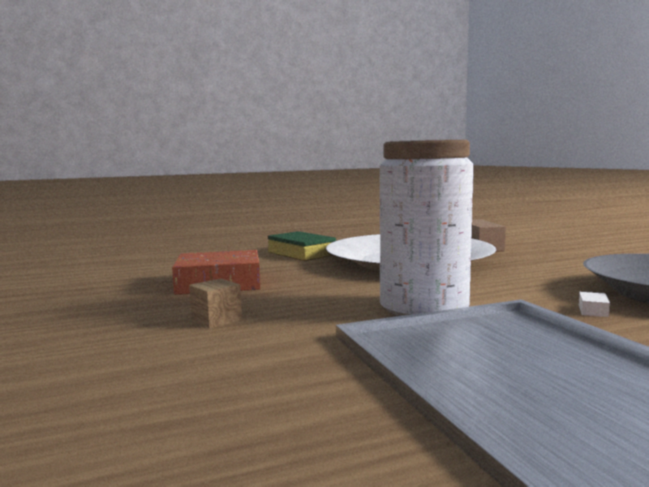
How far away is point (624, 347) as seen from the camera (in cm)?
35.9

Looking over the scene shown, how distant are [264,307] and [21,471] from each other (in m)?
0.267

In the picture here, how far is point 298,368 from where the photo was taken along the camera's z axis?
35.0cm

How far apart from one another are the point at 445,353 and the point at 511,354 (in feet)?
0.145

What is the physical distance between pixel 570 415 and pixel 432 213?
0.191 m

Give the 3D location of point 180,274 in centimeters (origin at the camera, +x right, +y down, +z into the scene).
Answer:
(-14.7, 3.2, 53.7)

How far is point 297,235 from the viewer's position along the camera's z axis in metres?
0.745

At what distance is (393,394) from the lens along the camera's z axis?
0.309 meters

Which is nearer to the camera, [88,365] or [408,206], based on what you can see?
[88,365]

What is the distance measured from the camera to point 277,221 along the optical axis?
1.108 m

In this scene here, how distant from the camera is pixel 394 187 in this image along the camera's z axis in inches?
17.01

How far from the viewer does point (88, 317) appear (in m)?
0.470

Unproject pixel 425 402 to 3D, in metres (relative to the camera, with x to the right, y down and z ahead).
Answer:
(0.054, 0.085, 0.280)

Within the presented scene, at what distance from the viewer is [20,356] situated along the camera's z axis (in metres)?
0.381

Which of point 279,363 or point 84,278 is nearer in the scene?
point 279,363

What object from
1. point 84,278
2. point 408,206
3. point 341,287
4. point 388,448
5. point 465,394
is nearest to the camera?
point 388,448

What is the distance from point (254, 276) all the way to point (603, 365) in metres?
0.333

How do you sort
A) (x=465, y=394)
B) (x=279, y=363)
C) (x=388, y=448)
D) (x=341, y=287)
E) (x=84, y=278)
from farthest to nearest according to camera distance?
(x=84, y=278) → (x=341, y=287) → (x=279, y=363) → (x=465, y=394) → (x=388, y=448)

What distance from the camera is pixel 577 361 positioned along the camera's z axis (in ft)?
1.128

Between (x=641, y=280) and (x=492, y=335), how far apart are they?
0.828 ft

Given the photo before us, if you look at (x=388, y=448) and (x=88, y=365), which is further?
(x=88, y=365)

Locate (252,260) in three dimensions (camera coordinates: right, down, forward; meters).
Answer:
(-0.076, 0.018, 0.555)

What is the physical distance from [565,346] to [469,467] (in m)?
0.173
